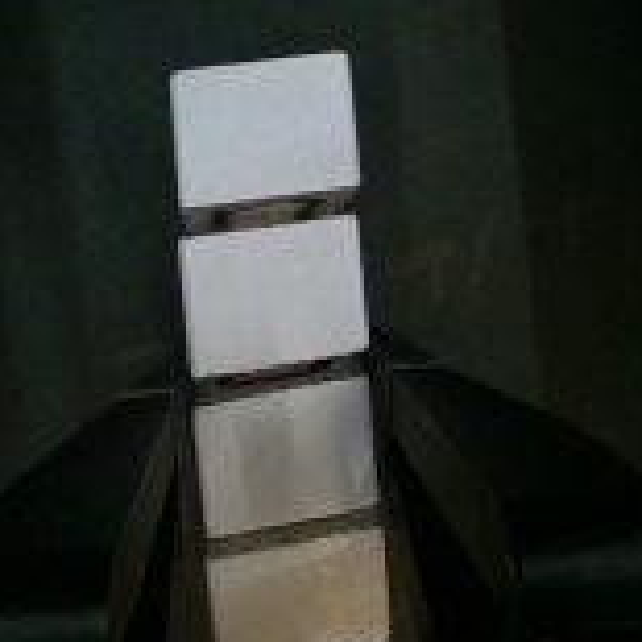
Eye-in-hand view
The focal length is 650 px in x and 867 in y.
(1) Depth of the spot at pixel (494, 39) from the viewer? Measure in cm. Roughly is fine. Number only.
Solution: 17
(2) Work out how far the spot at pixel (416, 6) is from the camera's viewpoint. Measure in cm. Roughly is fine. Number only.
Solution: 17
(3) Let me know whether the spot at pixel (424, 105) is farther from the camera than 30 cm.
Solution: no
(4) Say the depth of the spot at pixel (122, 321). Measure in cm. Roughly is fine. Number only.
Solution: 17
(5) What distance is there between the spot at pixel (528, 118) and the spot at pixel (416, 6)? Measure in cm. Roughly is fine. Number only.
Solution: 4
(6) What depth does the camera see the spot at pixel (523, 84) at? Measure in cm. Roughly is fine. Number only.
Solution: 18
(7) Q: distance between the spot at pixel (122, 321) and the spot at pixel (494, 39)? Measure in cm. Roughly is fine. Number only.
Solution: 11
